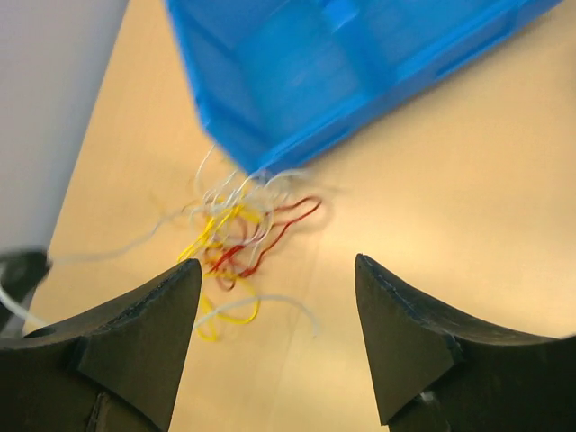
<question>Along the tool's pointing axis, how far past the tip is the large blue plastic bin at (289,76)? Use a full sentence.</question>
<answer>The forward distance from the fingertips along the approach axis to the large blue plastic bin at (289,76) is 31.3 cm.</answer>
<question>Looking at the image, how far left or right of the fingertips is the large blue plastic bin at (289,76)? Use a full sentence.</question>
<answer>I need to move sideways to line up with the large blue plastic bin at (289,76), and the move is 0.6 cm right.</answer>
